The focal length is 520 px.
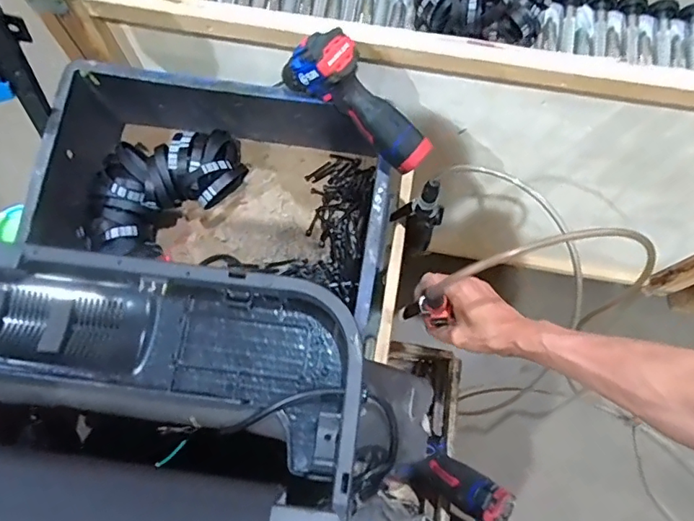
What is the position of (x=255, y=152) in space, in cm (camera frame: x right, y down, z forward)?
(-15.5, -18.1, 86.8)

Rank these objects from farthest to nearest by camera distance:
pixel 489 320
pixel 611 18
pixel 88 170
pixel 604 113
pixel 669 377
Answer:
pixel 611 18
pixel 88 170
pixel 604 113
pixel 489 320
pixel 669 377

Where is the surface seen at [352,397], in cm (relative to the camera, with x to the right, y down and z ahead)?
(0.5, 11.8, 44.4)

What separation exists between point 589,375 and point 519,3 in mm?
862

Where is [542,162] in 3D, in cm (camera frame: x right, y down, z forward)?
(33.3, -16.8, 87.9)

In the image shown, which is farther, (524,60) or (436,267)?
(436,267)

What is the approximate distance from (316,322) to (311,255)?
0.343m

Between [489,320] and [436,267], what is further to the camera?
[436,267]

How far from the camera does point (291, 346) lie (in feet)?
1.620

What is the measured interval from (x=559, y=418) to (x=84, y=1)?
4.441 ft

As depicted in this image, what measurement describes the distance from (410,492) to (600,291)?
2.880 feet

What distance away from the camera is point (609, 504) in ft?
4.323

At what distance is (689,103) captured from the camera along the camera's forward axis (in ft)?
2.145

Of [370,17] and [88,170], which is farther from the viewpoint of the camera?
[370,17]

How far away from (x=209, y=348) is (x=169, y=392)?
53mm

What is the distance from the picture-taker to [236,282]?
0.474m

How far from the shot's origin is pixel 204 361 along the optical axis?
1.596ft

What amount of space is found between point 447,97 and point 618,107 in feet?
0.749

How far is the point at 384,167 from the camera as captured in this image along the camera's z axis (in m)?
0.682

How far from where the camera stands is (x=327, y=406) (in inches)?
18.44

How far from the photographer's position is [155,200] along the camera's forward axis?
0.776m

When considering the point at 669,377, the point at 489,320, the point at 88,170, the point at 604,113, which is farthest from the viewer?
the point at 88,170

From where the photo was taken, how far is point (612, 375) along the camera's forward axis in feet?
1.524
